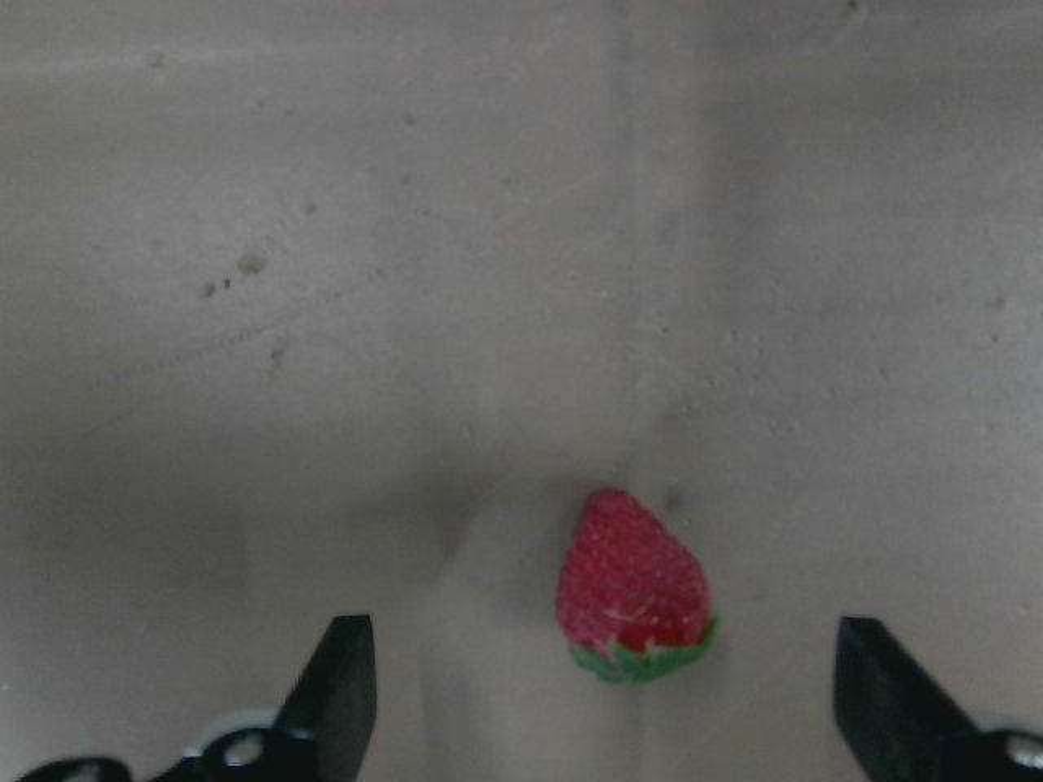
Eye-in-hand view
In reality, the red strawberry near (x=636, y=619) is 1.3 in wide.
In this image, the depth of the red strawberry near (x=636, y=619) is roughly 6.4 in.
